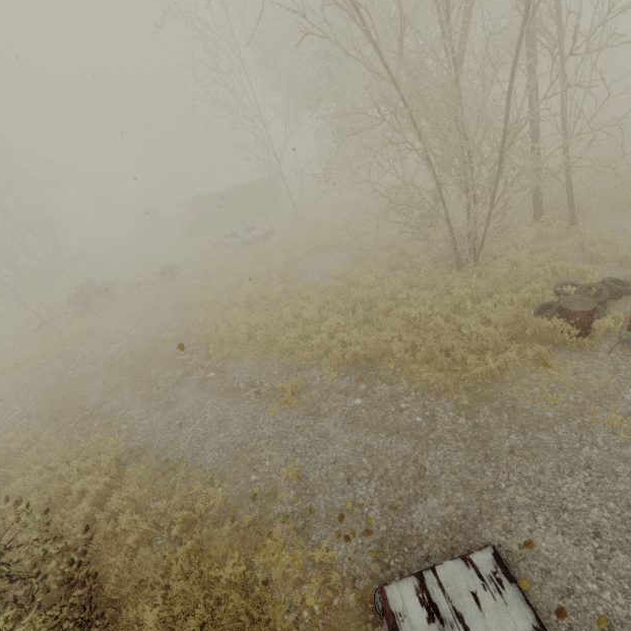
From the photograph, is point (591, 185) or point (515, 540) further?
point (591, 185)

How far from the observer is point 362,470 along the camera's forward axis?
6.18m

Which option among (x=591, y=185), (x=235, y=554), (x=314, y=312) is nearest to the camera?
(x=235, y=554)

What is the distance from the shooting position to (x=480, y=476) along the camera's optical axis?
213 inches

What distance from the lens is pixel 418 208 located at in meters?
8.56

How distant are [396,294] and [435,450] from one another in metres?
5.50

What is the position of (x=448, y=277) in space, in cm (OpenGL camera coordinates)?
(415, 117, -1018)

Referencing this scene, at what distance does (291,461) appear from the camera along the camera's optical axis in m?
6.80

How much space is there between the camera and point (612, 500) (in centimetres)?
456

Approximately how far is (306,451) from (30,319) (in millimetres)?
22040

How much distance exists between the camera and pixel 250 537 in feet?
18.9

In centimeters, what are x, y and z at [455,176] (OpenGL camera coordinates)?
(384, 382, -897)

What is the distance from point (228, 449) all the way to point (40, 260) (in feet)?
59.3

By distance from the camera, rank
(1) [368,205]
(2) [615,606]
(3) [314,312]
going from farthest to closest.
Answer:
(1) [368,205], (3) [314,312], (2) [615,606]

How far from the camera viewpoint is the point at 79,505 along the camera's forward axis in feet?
23.0

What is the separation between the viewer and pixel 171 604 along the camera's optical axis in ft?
16.5

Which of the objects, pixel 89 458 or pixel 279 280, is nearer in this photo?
pixel 89 458

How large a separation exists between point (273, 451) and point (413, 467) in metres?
2.96

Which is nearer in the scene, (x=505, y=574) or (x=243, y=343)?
(x=505, y=574)

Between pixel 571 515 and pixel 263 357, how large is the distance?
7.80 m

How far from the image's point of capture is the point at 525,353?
23.5ft

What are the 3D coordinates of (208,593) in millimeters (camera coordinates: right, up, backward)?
(-1641, -4280, -4953)
